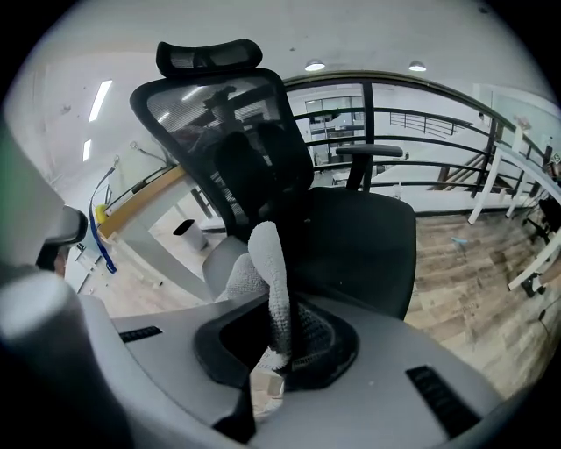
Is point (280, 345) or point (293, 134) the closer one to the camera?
point (280, 345)

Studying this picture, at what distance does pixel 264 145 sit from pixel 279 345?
46.1 centimetres

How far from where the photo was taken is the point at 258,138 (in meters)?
0.362

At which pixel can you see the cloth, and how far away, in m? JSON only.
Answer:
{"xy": [267, 273], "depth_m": 0.101}

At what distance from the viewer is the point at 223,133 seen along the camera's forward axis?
294 mm

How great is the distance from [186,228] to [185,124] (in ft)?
4.087

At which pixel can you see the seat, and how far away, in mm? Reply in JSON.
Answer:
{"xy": [363, 231], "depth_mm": 364}

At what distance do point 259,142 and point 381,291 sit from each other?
20.13 inches

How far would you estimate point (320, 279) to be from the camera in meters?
0.298

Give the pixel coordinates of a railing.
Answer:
(420,163)

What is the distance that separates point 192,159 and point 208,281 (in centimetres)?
27.3

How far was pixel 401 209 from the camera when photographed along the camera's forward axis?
0.372 metres

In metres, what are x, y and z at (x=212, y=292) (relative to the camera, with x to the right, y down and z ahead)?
(-0.081, 0.079, 0.140)

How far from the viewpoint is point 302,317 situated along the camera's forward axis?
2.95 inches

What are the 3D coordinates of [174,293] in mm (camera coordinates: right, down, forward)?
(-924, 583, 912)

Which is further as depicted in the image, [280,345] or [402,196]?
[402,196]

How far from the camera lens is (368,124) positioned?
1.953 feet

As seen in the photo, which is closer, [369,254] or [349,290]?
[349,290]

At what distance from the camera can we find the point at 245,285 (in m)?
0.113

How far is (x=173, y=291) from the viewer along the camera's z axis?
0.929 metres
